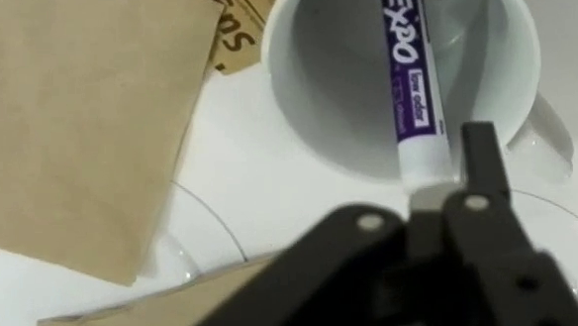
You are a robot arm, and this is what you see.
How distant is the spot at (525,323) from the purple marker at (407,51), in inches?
Just about 7.0 inches.
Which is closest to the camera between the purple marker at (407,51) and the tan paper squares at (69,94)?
The nearer one is the purple marker.
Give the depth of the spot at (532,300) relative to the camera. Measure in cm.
The camera is 9.2 centimetres from the spot at (532,300).
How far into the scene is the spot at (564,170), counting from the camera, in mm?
252 millimetres from the camera.
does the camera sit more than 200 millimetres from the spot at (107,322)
yes
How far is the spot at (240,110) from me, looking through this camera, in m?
That's 0.356 metres.
